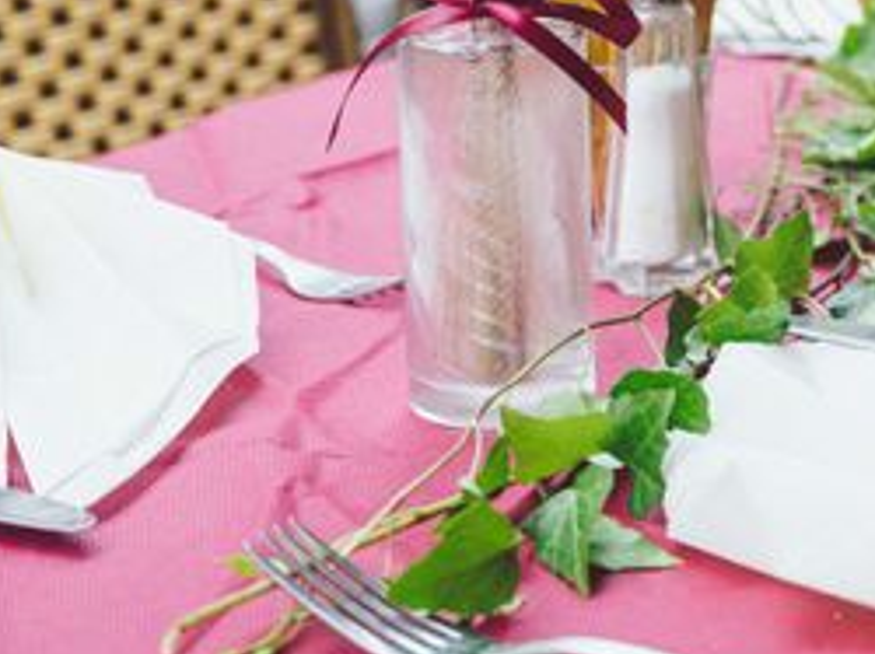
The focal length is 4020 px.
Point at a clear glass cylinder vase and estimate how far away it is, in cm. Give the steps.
Pixel: (491, 222)
Edges: (484, 22), (509, 403)
Size in pixels = √((509 - 484)² + (403 - 22)²) = 382 px
Actual size ≈ 11.8 cm
Depth = focal length · actual size / size in pixels = 4020 · 11.8 / 382 = 124.2 cm
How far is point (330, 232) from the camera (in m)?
1.420
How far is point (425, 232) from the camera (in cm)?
124.7
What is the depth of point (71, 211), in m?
1.338
